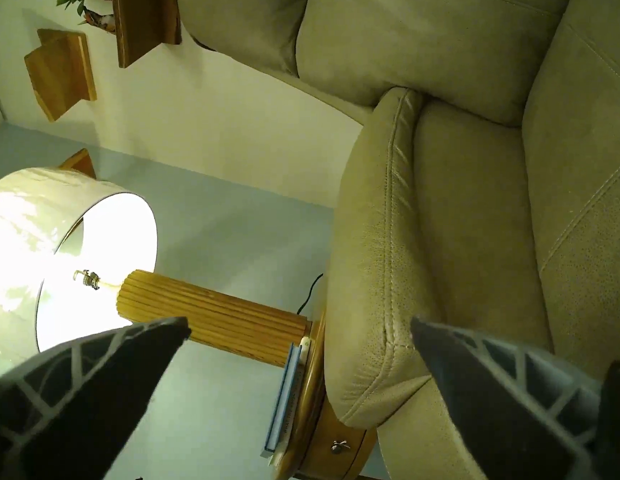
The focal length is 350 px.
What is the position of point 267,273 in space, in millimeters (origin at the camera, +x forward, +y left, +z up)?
(1301, 156, -127)

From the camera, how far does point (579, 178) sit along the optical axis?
0.249m

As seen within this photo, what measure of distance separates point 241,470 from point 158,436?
0.806 ft

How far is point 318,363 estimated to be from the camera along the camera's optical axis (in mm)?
528

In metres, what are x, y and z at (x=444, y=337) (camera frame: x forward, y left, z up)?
(0.095, -0.037, -0.027)

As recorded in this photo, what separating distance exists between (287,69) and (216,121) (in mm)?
811

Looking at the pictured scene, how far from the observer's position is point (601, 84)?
238mm

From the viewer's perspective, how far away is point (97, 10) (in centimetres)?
100.2

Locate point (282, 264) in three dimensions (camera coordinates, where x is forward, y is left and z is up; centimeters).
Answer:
(133.7, 10.5, -9.3)

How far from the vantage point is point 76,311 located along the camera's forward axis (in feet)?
3.073

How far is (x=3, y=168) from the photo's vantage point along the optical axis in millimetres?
1414

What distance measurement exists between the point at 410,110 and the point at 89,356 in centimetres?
46.9

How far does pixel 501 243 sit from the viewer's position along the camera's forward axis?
1.042 feet

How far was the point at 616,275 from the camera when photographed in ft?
0.613

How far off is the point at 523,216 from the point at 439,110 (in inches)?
8.69

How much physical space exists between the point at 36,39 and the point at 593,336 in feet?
6.259

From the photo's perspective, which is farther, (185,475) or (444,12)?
(185,475)

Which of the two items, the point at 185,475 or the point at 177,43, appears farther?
the point at 177,43

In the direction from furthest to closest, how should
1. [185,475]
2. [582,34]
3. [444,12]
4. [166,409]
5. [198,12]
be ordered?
[166,409]
[185,475]
[198,12]
[444,12]
[582,34]

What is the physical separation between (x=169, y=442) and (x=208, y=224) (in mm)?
803

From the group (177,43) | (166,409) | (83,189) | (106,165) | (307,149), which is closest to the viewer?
(83,189)

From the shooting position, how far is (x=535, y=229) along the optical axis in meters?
0.325

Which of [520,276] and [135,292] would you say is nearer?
[520,276]
